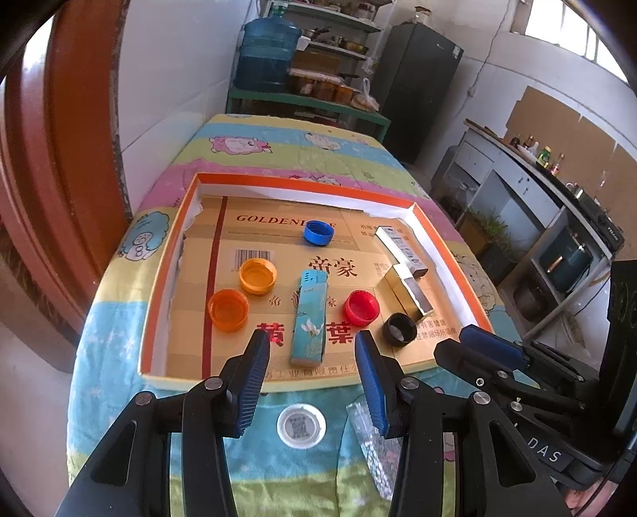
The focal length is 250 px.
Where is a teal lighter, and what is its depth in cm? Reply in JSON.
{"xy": [308, 341], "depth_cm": 16.8}
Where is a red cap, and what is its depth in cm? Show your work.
Pixel: (361, 308)
Edges: (349, 295), (372, 321)
Span in pixels = √((372 - 349)² + (321 - 295)²) = 35 px
Physical span ≈ 3.0 cm
Distance = focal length · physical span / span in pixels = 250 · 3.0 / 35 = 21.4 cm
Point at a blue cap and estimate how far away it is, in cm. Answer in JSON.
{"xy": [317, 232], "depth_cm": 26.1}
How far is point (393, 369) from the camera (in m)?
0.088
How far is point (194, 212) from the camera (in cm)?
23.9
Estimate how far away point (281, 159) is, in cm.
39.1
